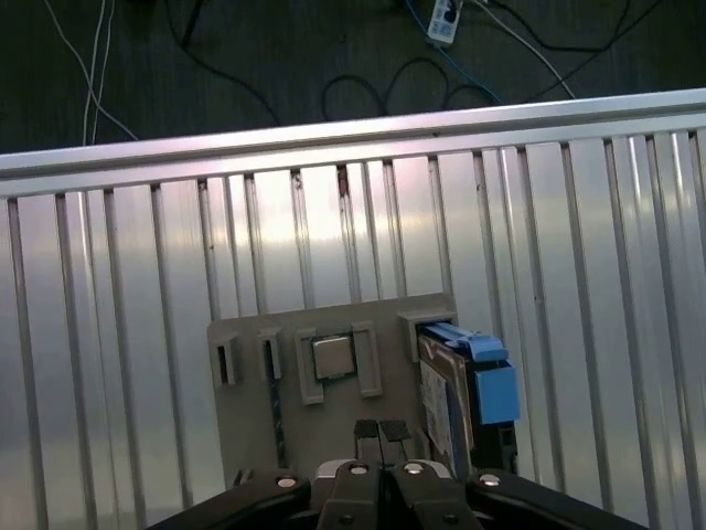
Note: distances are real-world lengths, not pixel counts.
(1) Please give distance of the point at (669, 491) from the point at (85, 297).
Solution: approx. 0.533 metres
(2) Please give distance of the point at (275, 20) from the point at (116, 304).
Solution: approx. 1.151 metres
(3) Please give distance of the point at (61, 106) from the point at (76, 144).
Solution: approx. 0.117 metres
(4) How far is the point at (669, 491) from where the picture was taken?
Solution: approx. 0.382 metres
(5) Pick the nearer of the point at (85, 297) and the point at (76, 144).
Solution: the point at (85, 297)
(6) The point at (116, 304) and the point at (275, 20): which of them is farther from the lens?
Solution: the point at (275, 20)
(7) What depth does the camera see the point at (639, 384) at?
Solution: approx. 0.386 metres
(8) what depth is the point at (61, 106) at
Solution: approx. 1.220 metres
